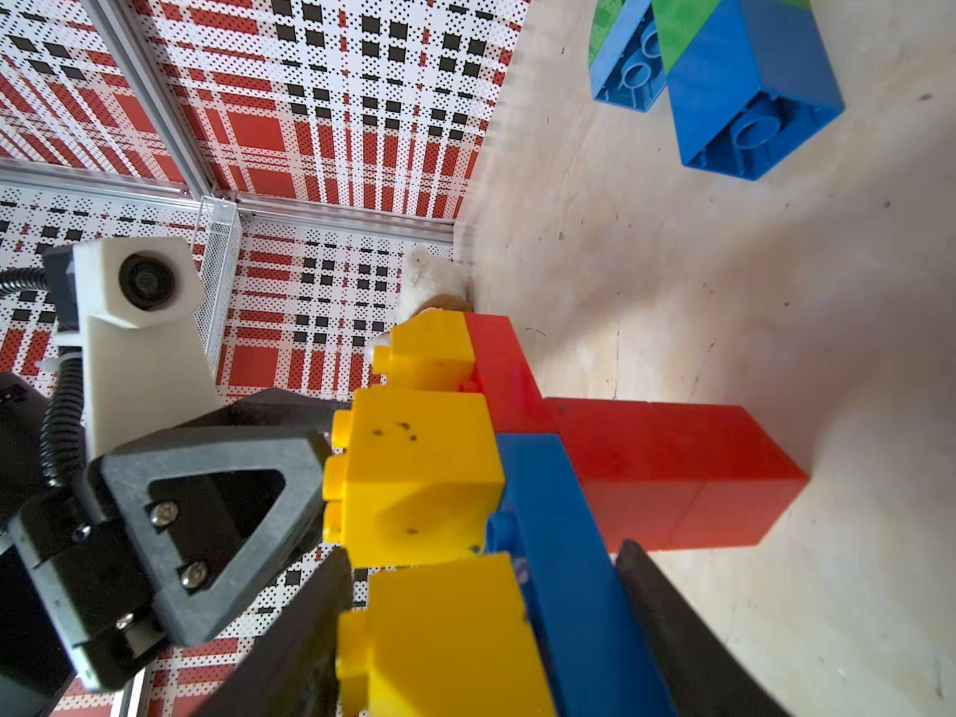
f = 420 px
Question: Figure out the distance from the fingertips to the yellow brick at (440, 646). Use centimeters.
Answer: 2.5

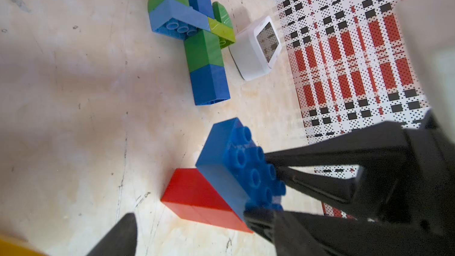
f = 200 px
Question: Figure out the distance from the fingertips to the blue oblong eight-stud plastic brick at (231, 164). Use centimeters.
Answer: 2.9

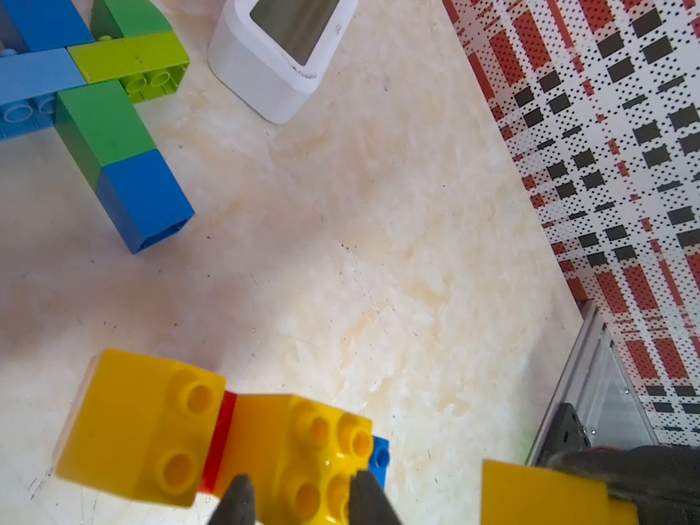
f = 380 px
Question: Figure out the distance from the fingertips to the white display. Use centimeters.
Answer: 28.4

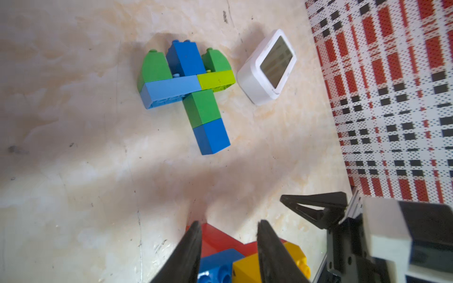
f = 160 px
Question: Figure out the distance from the fingertips to the white display. Use centimeters.
Answer: 23.2

